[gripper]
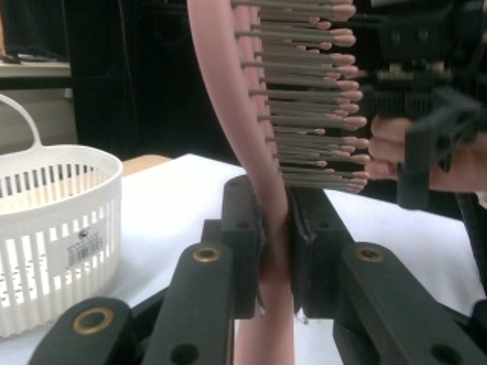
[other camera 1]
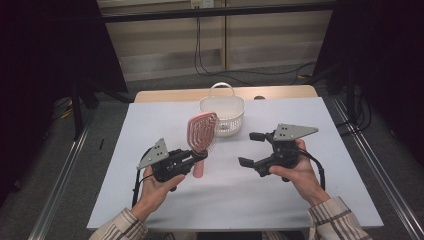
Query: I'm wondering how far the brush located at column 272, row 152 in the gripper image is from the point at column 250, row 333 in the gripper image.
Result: 51 millimeters
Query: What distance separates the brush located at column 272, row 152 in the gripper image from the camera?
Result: 86 millimeters
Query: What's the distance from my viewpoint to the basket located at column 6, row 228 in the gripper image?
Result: 195 millimeters
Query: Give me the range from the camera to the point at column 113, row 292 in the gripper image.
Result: 281 millimeters
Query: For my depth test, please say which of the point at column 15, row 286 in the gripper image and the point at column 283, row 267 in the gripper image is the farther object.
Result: the point at column 15, row 286 in the gripper image
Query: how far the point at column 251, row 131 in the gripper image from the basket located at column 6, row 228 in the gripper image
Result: 189 millimeters
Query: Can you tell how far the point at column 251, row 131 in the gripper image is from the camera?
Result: 80 millimeters
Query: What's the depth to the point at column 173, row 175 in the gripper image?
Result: 552 millimeters
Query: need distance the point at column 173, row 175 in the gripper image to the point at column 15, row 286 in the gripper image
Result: 349 millimeters
